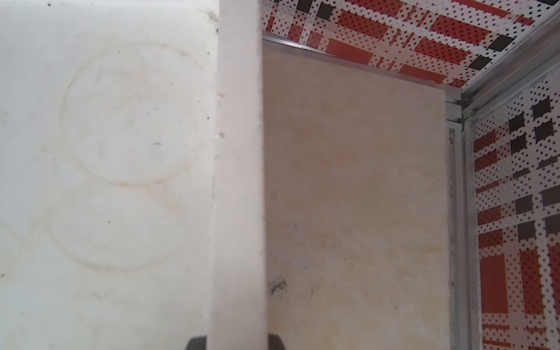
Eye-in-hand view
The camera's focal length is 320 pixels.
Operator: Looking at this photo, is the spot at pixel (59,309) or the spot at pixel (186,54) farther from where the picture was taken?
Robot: the spot at pixel (186,54)
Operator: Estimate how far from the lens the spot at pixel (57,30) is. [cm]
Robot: 13.1 centimetres
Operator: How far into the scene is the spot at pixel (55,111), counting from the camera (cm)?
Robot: 11.8 centimetres
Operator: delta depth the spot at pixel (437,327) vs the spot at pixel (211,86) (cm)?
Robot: 26.7 centimetres
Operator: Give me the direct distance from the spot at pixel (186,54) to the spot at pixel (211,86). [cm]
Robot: 1.9 centimetres
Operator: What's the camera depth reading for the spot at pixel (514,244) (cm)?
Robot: 44.7 centimetres
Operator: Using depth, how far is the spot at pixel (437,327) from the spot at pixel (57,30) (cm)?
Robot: 44.8 centimetres
